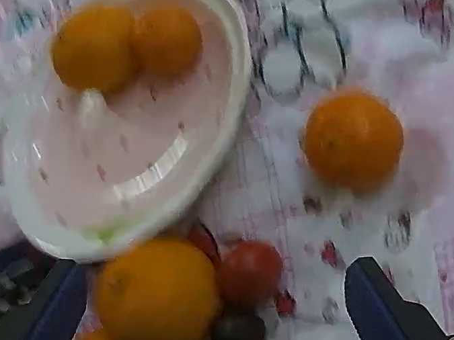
If one sentence says the small orange at 353,138 is not left of centre and another says the small orange at 353,138 is not right of centre, which sentence is wrong, the first or the second?
(1) the first (2) the second
(2)
Which direction, left or right in the image, do you nudge the dark round fruit at 237,335 to move it nearer the small orange at 353,138?
(1) left (2) right
(2)
If a hand at the photo's centre reaches for the plate at 99,177, does it go right or left?
(1) left (2) right
(1)
Sliding the camera sideways to get the plate at 99,177 out of the shot quickest, which way should it move, right or left?
(1) right (2) left
(1)
